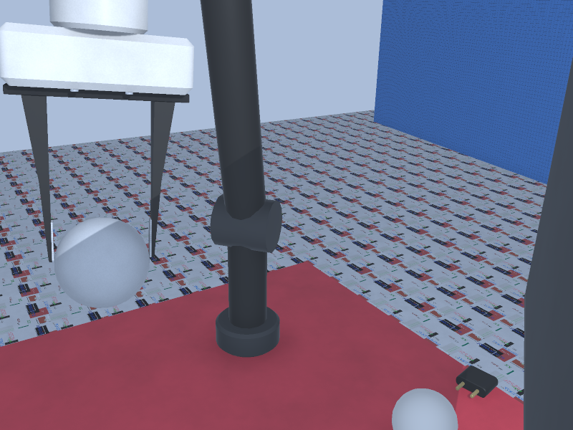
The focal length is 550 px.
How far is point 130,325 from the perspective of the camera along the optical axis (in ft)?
2.594

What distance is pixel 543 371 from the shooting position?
35.2 centimetres

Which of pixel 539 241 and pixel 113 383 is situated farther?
pixel 113 383

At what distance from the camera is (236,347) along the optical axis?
2.359ft

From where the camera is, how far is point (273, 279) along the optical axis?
92.8 cm

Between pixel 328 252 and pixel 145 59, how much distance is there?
2295 millimetres

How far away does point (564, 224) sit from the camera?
37.3cm

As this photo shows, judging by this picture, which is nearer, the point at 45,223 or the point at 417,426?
the point at 45,223

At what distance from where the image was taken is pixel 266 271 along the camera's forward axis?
2.359 feet

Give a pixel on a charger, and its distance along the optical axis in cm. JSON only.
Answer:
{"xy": [476, 381], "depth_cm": 66.8}

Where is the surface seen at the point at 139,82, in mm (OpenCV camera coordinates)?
(-97, -87, 362)

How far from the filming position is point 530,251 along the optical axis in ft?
8.792

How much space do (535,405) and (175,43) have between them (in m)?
0.338

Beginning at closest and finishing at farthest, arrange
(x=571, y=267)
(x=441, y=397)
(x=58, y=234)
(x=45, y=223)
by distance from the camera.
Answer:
(x=571, y=267)
(x=45, y=223)
(x=441, y=397)
(x=58, y=234)

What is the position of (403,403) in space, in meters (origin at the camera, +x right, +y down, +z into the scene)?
(0.120, 0.193, 0.566)

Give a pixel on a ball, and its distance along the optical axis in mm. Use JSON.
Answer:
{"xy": [102, 262], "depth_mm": 376}

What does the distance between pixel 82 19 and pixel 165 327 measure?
0.535 metres

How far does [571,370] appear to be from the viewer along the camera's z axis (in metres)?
0.261

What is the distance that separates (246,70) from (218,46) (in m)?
0.038
